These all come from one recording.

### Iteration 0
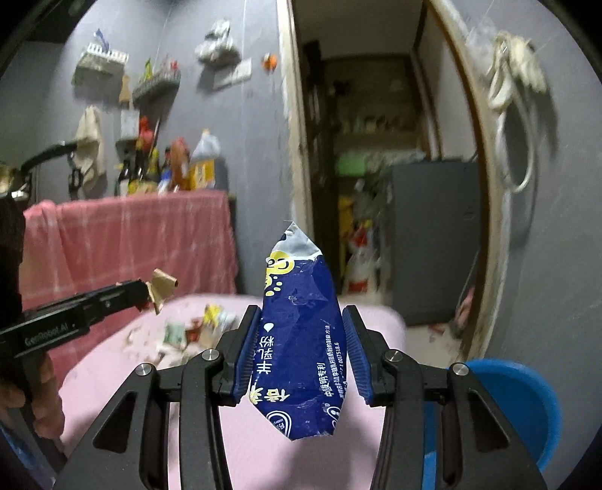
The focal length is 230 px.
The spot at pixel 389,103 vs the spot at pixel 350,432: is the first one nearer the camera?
No.

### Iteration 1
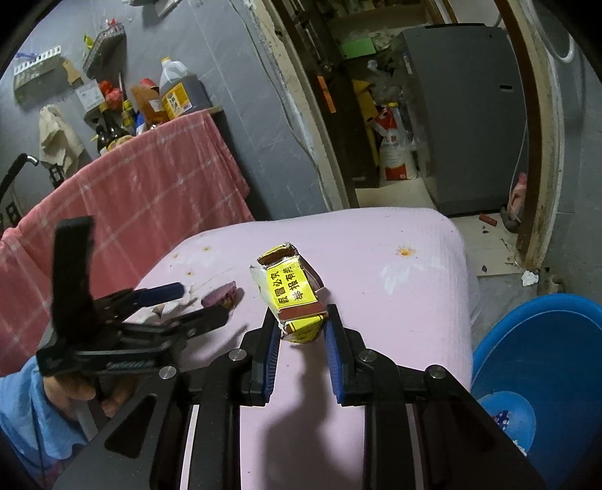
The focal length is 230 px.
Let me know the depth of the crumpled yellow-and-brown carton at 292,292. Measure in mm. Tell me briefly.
The camera is 115 mm from the crumpled yellow-and-brown carton at 292,292.
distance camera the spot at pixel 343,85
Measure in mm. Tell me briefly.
The spot at pixel 343,85 sits about 1064 mm away.
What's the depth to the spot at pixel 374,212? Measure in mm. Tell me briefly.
Its depth is about 252 mm.
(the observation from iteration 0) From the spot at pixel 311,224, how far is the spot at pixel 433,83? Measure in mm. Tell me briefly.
~1598 mm
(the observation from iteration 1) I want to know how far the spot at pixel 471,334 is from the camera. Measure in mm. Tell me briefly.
Looks like 125 mm.
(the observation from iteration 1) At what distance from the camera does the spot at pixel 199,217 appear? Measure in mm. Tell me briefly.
Approximately 511 mm.
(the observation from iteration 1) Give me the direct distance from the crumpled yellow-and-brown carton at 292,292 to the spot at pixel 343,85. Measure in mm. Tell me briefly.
approx 1380 mm
